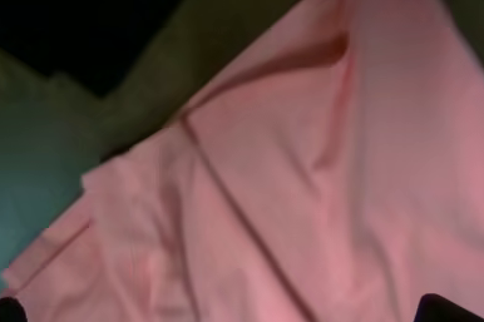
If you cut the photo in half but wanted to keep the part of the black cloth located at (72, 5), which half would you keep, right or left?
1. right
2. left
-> 2.
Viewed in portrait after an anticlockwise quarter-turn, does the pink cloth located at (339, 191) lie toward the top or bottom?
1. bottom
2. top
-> 2.
